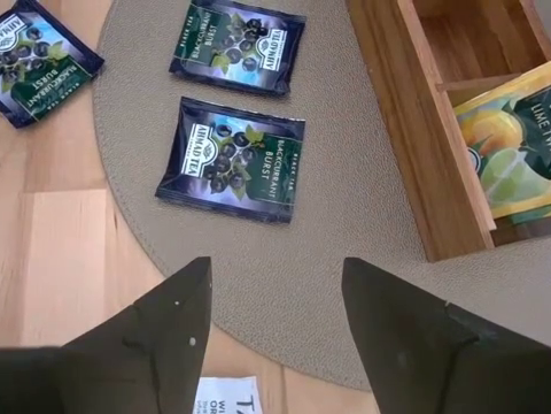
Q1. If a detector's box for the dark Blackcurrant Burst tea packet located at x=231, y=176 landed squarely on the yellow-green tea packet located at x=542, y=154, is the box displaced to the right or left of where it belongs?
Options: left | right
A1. right

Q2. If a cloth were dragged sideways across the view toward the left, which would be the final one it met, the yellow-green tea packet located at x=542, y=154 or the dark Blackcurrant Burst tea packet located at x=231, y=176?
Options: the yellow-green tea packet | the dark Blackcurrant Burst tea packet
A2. the dark Blackcurrant Burst tea packet

